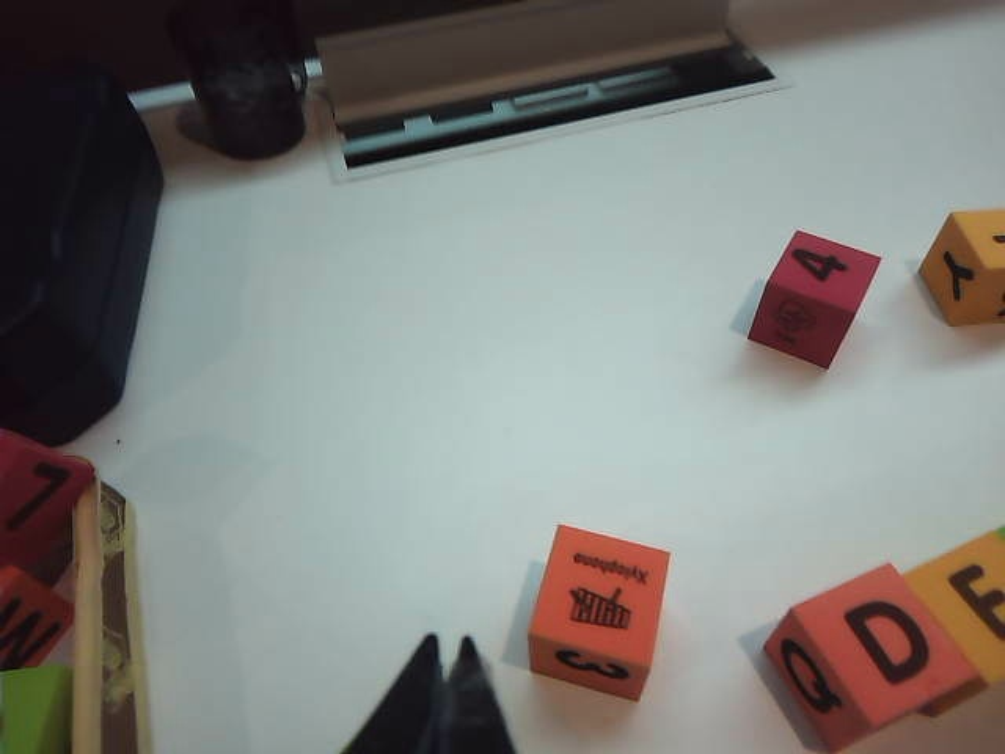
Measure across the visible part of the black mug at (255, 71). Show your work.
True size: about 8.9 cm
Endpoints: (193, 86), (301, 61)
Size in the image = sqrt((301 - 193)^2 + (86 - 61)^2) = 111 px
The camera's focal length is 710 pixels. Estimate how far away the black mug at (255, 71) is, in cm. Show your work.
Depth = focal length * true size / size in the image = 710 * 8.9 / 111 = 56.9 cm
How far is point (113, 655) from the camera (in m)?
0.32
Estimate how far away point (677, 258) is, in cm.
49.3
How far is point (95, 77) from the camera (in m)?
0.49
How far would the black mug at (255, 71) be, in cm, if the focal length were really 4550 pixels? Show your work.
Depth = focal length * true size / size in the image = 4550 * 8.9 / 111 = 364.8 cm
